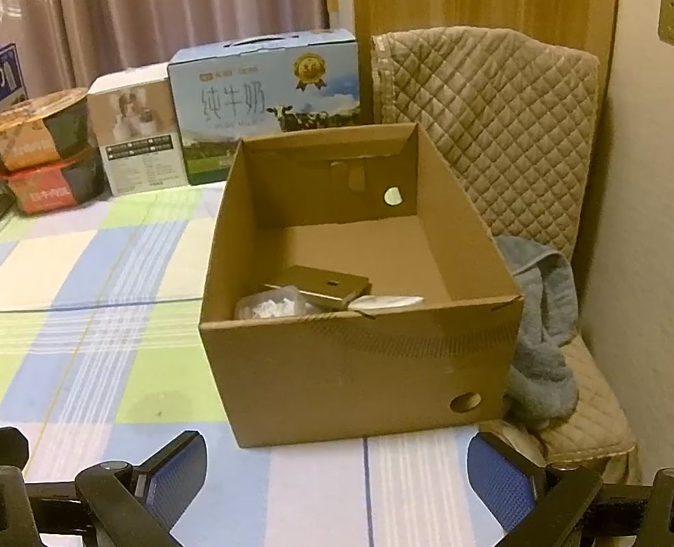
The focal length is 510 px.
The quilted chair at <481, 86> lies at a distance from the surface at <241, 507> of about 74.9 centimeters.
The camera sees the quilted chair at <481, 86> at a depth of 80.5 centimeters.
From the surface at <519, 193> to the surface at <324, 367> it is 69.3 centimeters.
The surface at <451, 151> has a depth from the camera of 85.4 centimeters.
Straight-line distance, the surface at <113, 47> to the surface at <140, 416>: 148.4 centimeters.
